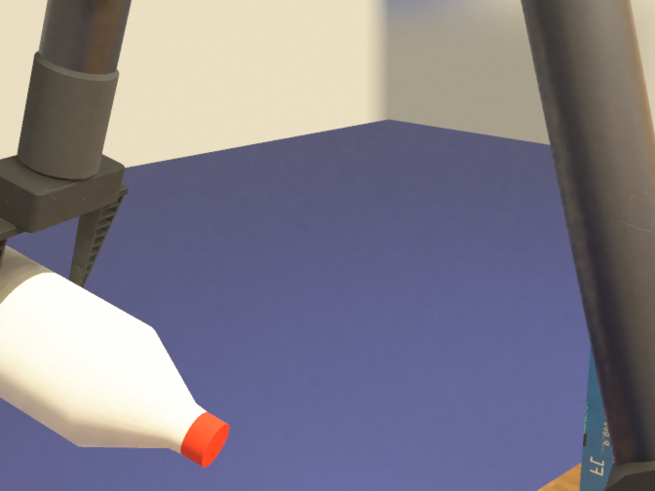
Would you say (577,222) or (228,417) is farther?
(228,417)

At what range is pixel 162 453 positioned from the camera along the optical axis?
231.4 centimetres

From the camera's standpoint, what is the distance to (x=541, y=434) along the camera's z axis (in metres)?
2.392

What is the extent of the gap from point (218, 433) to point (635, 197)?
29.2 centimetres

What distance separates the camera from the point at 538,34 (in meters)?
0.416

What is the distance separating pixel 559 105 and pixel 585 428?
40.1cm

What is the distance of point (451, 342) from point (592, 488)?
2209 mm

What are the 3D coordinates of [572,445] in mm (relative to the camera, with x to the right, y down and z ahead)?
(606, 495, 2335)

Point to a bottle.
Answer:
(32, 337)

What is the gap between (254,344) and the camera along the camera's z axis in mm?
2954

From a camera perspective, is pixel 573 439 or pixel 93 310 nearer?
pixel 93 310

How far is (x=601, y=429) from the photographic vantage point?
73.6 centimetres

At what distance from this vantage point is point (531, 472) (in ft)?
7.282

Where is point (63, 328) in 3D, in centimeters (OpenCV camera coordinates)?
(-16.3, 5.2, 57.7)

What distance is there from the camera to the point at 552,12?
15.99 inches

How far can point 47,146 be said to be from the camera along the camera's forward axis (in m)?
0.544

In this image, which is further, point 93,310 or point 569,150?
point 93,310

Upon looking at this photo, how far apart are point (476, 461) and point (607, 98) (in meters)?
1.964
